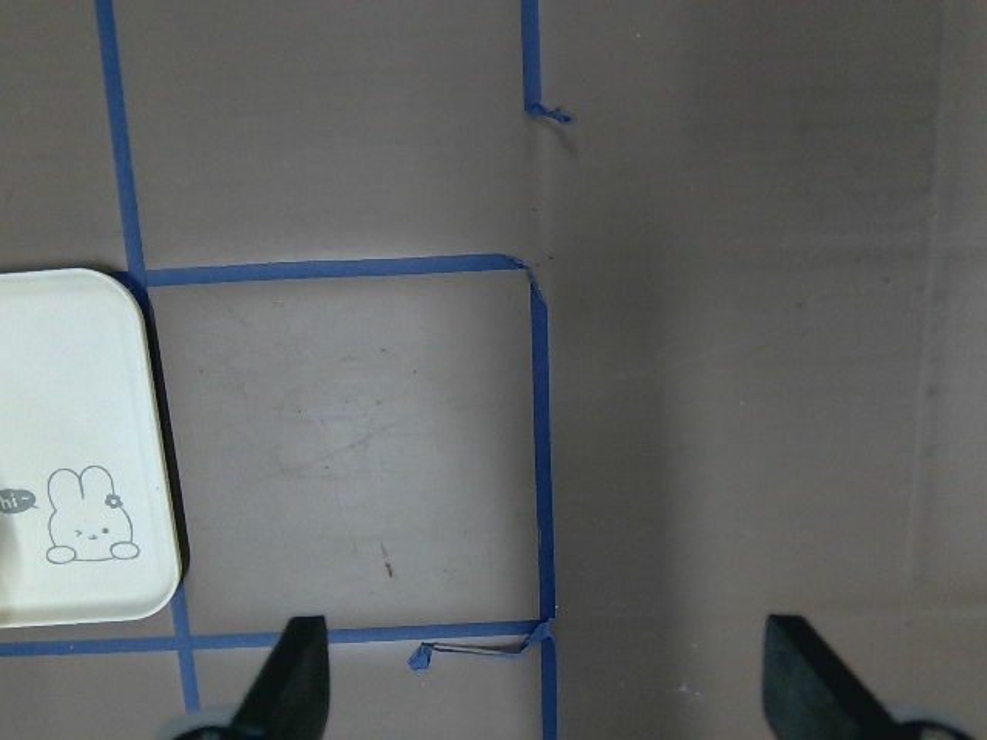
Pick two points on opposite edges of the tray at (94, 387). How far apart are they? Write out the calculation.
Real size ≈ 22.9 cm
Opposite edges: (94, 270), (94, 622)
Size in the image = 622 − 270 = 352 px
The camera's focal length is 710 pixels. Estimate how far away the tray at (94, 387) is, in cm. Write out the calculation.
Distance from the camera = focal length × real size ÷ size in the image = 710 × 22.9 ÷ 352 = 46.2 cm
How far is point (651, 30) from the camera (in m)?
0.41
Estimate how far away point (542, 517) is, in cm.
45.7
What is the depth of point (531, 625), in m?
0.47
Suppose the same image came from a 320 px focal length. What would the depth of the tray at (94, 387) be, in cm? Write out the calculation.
Distance from the camera = focal length × real size ÷ size in the image = 320 × 22.9 ÷ 352 = 20.8 cm
